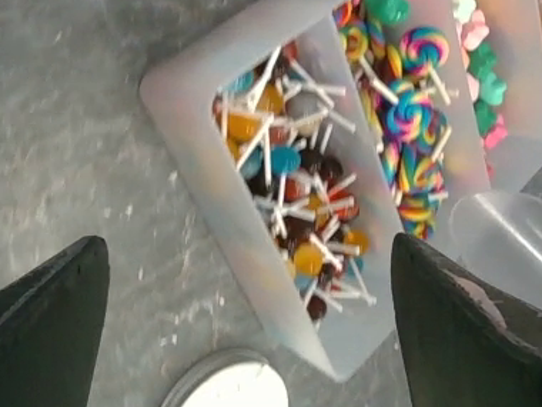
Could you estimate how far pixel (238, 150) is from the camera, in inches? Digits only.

10.5

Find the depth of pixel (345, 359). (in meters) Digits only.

0.321

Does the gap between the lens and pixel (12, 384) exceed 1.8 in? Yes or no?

Yes.

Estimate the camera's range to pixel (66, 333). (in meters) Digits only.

0.114

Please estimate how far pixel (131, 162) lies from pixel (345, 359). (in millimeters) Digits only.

148

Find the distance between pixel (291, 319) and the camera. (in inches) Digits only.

11.9

